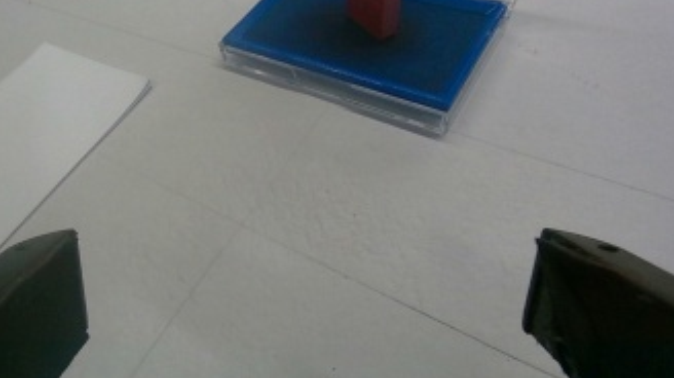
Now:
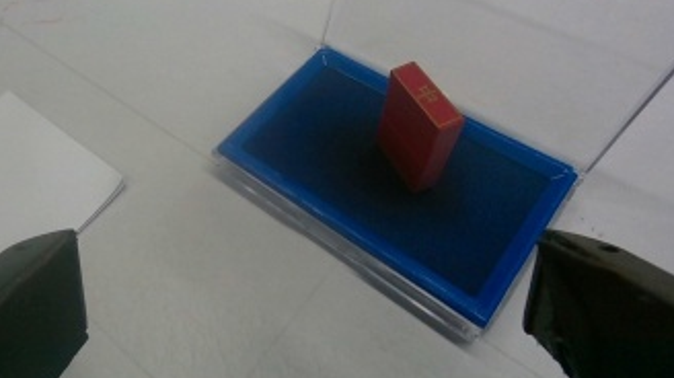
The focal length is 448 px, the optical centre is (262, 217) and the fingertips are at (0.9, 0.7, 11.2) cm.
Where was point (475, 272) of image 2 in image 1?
[437, 77]
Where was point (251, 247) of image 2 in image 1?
[260, 107]
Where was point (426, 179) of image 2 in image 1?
[388, 27]
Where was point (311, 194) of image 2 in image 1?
[301, 55]
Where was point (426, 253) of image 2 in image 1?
[396, 73]
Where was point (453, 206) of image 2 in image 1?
[412, 43]
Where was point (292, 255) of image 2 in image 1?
[294, 106]
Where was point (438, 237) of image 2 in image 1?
[404, 62]
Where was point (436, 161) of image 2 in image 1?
[391, 6]
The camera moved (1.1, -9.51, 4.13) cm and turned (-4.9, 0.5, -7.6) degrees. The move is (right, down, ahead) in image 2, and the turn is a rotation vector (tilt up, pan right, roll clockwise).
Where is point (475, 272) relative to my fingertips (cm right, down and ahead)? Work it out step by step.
In image 1: (437, 77)
Lens distortion: small
Without the rotation = (437, 77) rotated by (4.9, -0.5, 7.6) degrees = (457, 60)
Disparity in y = 60 − 272 = -212 px
Pixels from centre = 60 − 217 = -157 px
Depth = (focal length × move down − pixels from centre × move ahead) / disparity = (448 × (-9.51) − (-157) × 4.13) / (-212) = (-4260.48 − (-648.41)) / (-212) = -3612.07 / (-212) = 17.0 cm
Right of the camera = (x − centre x) × depth / focal length = (475 − 262) × 17.0 / 448 = 8.1 cm
Down from the camera = (y − centre y) × depth / focal length = (272 − 217) × 17.0 / 448 = 2.1 cm
Offset = (right, down, depth) − fingertips = (8.1, 2.1, 17.0) − (0.9, 0.7, 11.2) = (7.2, 1.4, 5.8) cm
Between the fingers? no
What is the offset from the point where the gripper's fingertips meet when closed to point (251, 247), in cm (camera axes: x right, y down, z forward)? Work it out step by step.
In image 1: (260, 107)
Lens distortion: small
Without the rotation = (260, 107) rotated by (4.9, -0.5, 7.6) degrees = (274, 66)
Disparity in y = 66 − 247 = -181 px
Pixels from centre = 66 − 217 = -151 px
Depth = (focal length × move down − pixels from centre × move ahead) / disparity = (448 × (-9.51) − (-151) × 4.13) / (-181) = (-4260.48 − (-623.63)) / (-181) = -3636.85 / (-181) = 20.1 cm
Right of the camera = (x − centre x) × depth / focal length = (251 − 262) × 20.1 / 448 = -0.5 cm
Down from the camera = (y − centre y) × depth / focal length = (247 − 217) × 20.1 / 448 = 1.3 cm
Offset = (right, down, depth) − fingertips = (-0.5, 1.3, 20.1) − (0.9, 0.7, 11.2) = (-1.4, 0.6, 8.9) cm
Between the fingers? no
